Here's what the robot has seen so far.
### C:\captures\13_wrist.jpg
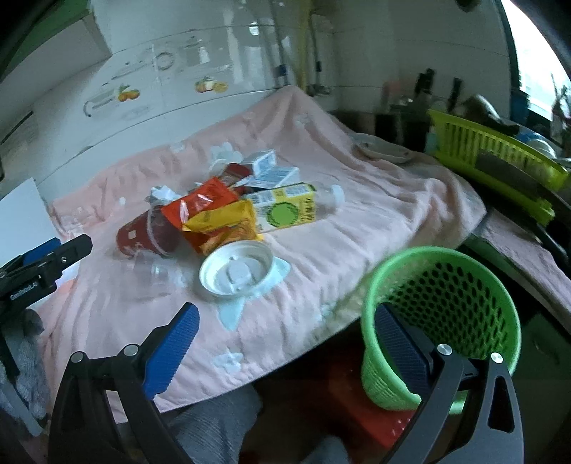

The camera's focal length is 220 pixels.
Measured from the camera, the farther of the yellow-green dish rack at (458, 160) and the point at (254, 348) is the yellow-green dish rack at (458, 160).
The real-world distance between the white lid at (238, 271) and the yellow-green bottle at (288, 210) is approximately 5 inches.
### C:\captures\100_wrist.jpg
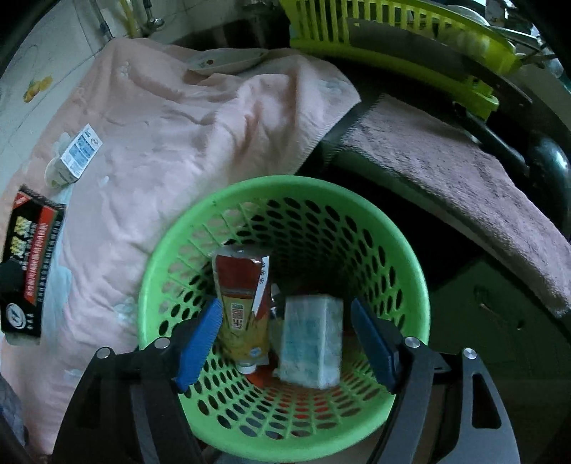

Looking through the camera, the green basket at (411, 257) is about 7 inches away.
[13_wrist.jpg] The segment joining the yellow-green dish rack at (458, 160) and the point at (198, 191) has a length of 24 inches.
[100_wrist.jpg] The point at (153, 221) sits 8 inches from the camera.
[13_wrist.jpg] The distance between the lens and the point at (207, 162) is 22 inches.
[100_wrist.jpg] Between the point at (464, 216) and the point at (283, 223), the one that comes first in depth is the point at (464, 216).
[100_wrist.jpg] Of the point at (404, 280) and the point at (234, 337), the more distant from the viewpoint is the point at (234, 337).
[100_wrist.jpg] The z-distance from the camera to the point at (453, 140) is 7 inches.
